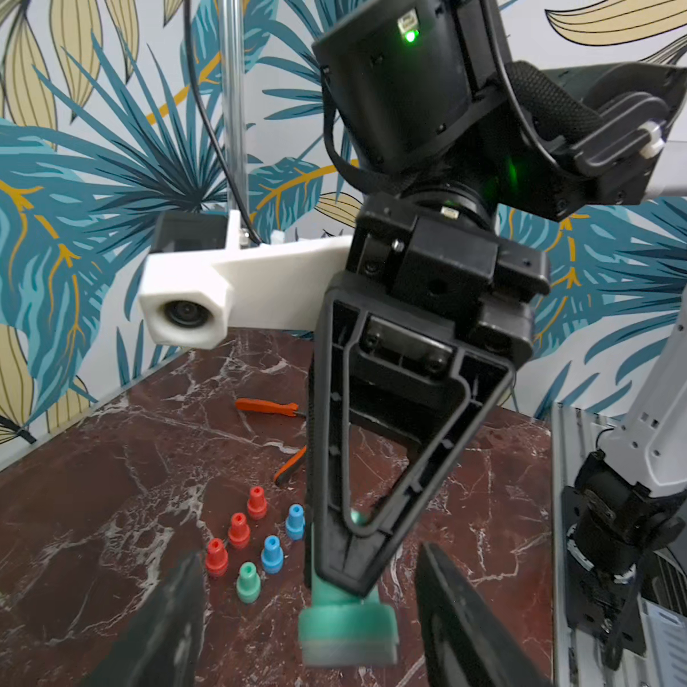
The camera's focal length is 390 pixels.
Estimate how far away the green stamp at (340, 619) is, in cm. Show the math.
Real size ≈ 2.4 cm
Endpoints: (299, 619), (396, 619)
Size in the image = 396 - 299 = 97 px
Depth = focal length × real size / size in the image = 390 × 2.4 / 97 = 9.6 cm
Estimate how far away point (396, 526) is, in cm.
10.6
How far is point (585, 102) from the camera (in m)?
0.172
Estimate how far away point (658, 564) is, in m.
0.484
